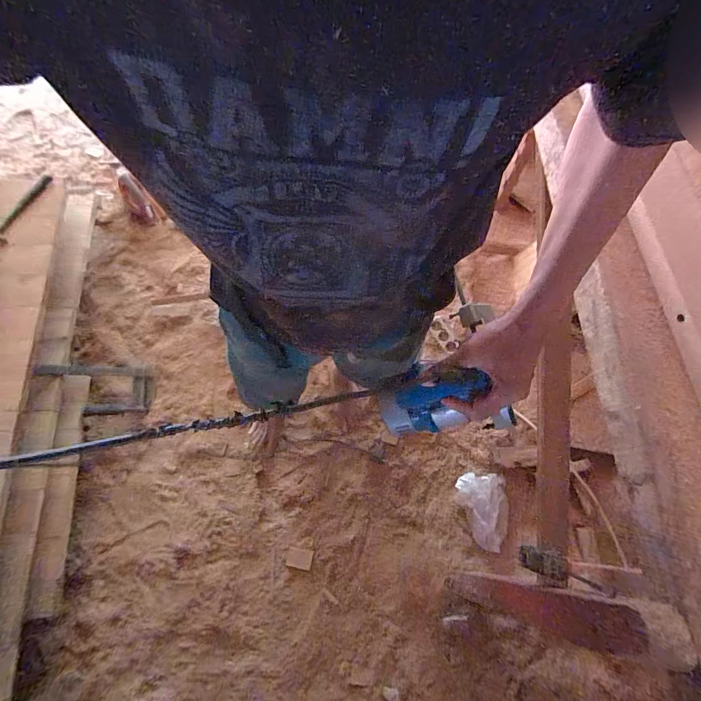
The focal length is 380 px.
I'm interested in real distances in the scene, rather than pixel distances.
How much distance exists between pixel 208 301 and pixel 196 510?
699mm

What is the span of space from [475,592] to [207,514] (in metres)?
0.793

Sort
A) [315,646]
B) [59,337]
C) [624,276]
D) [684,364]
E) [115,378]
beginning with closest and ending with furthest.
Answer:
[684,364] → [624,276] → [315,646] → [59,337] → [115,378]

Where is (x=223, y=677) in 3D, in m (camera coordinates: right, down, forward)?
(-0.324, 0.835, 0.958)

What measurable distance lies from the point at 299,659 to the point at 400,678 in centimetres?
26.5

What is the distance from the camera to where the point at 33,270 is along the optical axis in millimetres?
1078

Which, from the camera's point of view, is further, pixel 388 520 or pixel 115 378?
pixel 115 378

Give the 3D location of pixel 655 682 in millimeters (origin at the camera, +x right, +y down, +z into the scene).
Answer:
(713, 776, 878)

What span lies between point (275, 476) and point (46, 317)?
0.808m

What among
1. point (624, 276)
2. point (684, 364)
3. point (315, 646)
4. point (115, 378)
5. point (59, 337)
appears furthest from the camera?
point (115, 378)

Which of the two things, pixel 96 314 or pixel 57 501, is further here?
pixel 96 314

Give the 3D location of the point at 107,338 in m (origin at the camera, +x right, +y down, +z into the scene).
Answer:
(-0.836, -0.041, 1.294)

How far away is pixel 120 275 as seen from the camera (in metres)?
1.375

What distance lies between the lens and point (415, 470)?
118.6 cm

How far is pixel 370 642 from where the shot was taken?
99.7cm

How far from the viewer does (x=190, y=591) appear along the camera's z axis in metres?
1.038

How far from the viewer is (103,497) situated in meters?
1.141

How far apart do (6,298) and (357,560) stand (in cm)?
123.0

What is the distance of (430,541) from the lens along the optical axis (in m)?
1.098

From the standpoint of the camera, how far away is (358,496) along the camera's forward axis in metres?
1.154

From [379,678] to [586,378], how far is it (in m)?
0.930

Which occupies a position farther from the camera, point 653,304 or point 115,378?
point 115,378

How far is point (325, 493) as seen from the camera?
3.799 ft
